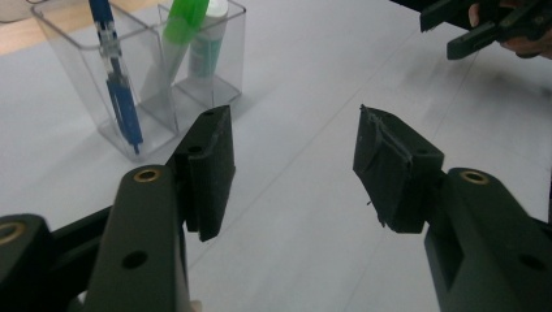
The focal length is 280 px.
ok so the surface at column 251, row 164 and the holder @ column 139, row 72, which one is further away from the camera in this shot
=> The surface at column 251, row 164.
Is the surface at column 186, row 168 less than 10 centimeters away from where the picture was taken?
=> Yes.
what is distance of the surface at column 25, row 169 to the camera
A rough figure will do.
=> Around 21 centimeters.
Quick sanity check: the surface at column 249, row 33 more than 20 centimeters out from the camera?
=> Yes.
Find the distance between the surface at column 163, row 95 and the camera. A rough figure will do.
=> Around 20 centimeters.
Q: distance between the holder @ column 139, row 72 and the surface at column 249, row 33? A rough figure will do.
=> Around 22 centimeters.
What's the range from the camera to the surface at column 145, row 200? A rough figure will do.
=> Around 7 centimeters.
